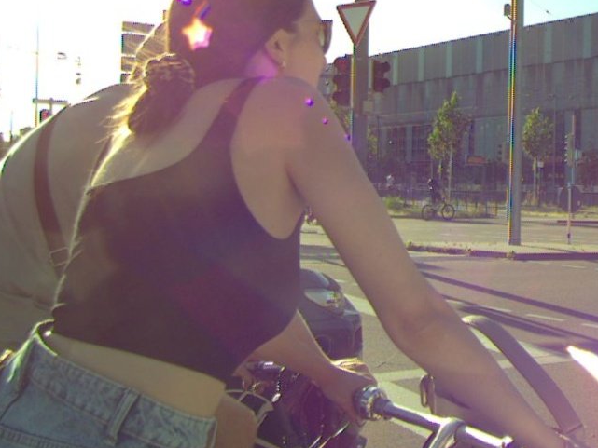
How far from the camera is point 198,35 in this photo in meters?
1.23

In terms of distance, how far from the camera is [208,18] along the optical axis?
3.80 ft

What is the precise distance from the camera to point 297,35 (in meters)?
1.31

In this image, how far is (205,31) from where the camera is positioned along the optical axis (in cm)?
114
